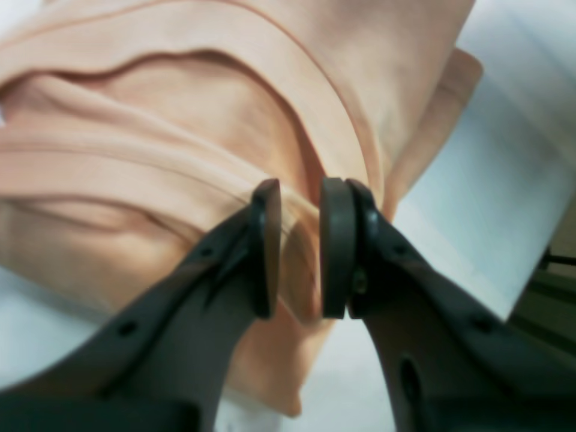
> Estimate depth: the point at <42, 302>. Report lengths in centimetres. Answer in a sentence.
The point at <42, 302> sits 17.7 centimeters from the camera.
> Can you tell how far the point at <144, 237> is from the camera in centimetres? Answer in a sentence.
The z-distance from the camera to the point at <144, 237> is 13.1 centimeters.
> Need the closer of the point at <535, 22> and the point at <156, 87> to the camera. Answer in a sentence.
In the comparison between the point at <535, 22> and the point at <156, 87>, the closer to the camera is the point at <156, 87>.
> At what distance from the camera does the point at <491, 51> appear in centimetres? Answer in a sentence.
The distance between the camera and the point at <491, 51> comes out to 17.4 centimeters.
